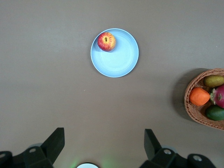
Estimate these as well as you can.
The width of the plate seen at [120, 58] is 20 centimeters.
